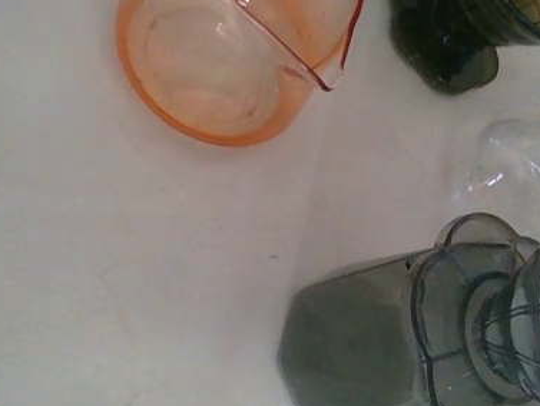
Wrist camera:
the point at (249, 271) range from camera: 27.9 centimeters
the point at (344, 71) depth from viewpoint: 34.9 centimeters
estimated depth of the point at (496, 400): 19.6 centimeters
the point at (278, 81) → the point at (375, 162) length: 7.6 centimeters
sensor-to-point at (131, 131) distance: 27.0 centimeters
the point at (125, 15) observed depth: 28.2 centimeters
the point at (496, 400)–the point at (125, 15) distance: 23.9 centimeters
